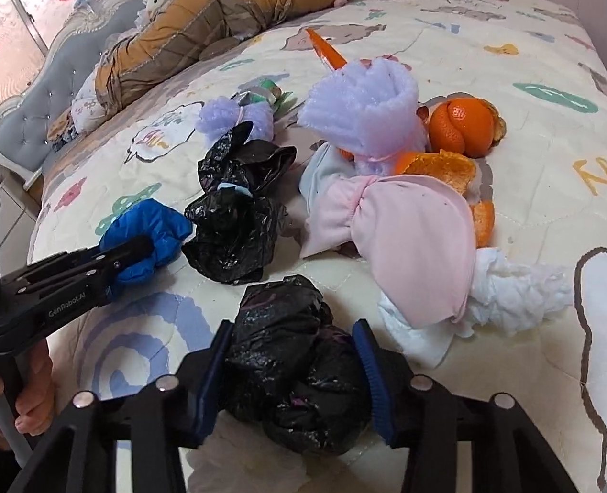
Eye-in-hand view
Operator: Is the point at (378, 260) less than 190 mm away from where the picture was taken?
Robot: yes
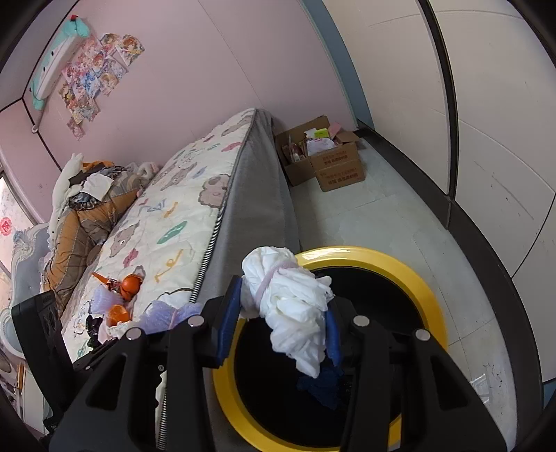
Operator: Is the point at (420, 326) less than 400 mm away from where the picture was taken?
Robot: yes
